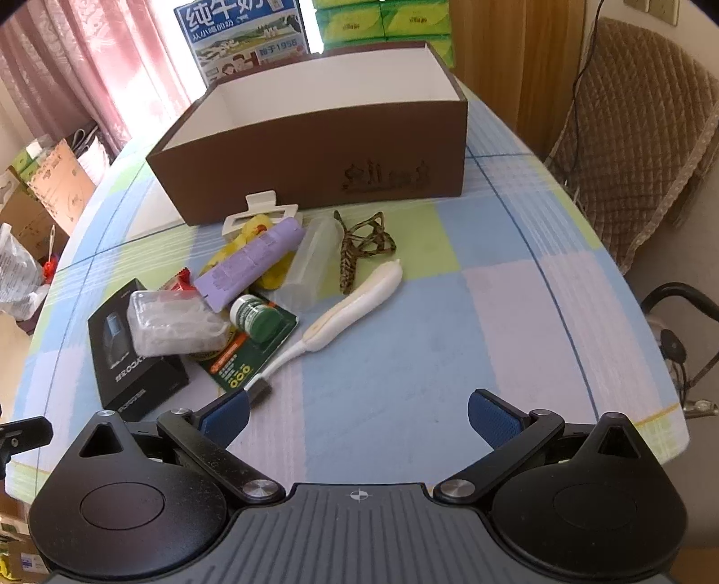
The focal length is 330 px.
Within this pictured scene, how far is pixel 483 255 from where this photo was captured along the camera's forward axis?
30.3 centimetres

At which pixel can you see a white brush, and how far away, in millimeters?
[354,306], 278 millimeters

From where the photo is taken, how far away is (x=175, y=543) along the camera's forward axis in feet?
0.12

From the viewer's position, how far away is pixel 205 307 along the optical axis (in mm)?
281

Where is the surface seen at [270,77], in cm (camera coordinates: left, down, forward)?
(14.1, -37.3, 43.1)

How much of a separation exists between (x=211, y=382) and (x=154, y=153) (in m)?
0.27

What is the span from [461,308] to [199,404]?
0.24 meters

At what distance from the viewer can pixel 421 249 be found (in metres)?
0.32

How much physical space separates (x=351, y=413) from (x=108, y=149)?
6.176 feet

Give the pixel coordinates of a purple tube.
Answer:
(252,265)

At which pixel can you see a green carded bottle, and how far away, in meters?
(255, 332), 0.270 meters

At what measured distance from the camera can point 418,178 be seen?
333mm

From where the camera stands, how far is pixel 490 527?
0.05m

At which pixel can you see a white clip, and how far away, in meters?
(260,210), 0.352 meters

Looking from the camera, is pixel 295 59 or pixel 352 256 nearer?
pixel 352 256

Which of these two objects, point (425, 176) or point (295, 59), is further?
point (295, 59)

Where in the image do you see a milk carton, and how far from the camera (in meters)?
[242,40], 0.465 meters

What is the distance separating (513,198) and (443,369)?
0.733 ft

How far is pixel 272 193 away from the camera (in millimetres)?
350

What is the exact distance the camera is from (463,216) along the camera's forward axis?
335 millimetres

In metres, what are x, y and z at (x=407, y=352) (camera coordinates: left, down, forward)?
(-0.039, 0.033, 0.264)

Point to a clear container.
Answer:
[310, 265]

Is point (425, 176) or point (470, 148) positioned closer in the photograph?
point (425, 176)
